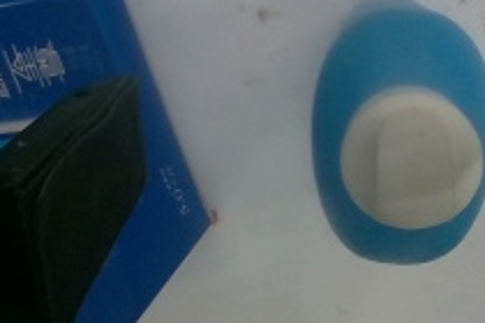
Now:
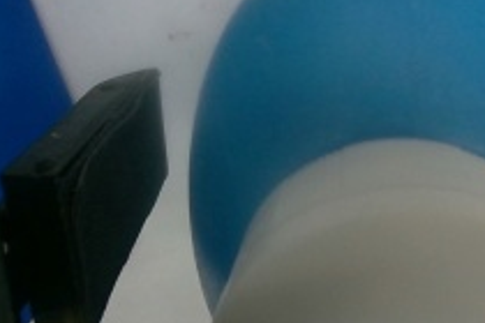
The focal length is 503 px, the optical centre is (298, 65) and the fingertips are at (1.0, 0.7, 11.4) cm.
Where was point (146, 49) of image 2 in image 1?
[232, 93]
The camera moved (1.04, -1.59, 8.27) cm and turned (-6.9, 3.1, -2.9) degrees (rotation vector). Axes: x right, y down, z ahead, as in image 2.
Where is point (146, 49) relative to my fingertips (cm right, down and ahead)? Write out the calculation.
In image 1: (232, 93)
Lens distortion: small
Corrected for the turn = (232, 93) rotated by (6.9, -3.1, 2.9) degrees = (204, 28)
Disparity in x = 204 − 146 = 58 px
Pixels from centre = 204 − 298 = -94 px
Depth = (focal length × move right − pixels from centre × move ahead) / disparity = (503 × 1.04 − (-94) × 8.27) / 58 = (523.12 − (-777.38)) / 58 = 1300.5 / 58 = 22.4 cm
Right of the camera = (x − centre x) × depth / focal length = (146 − 298) × 22.4 / 503 = -6.8 cm
Down from the camera = (y − centre y) × depth / focal length = (49 − 65) × 22.4 / 503 = -0.7 cm
From the fingertips = (right, down, depth) − fingertips = (-6.8, -0.7, 22.4) − (1.0, 0.7, 11.4) = (-7.8, -1.4, 11.0) cm
Would closing now pinch that exact spot? no
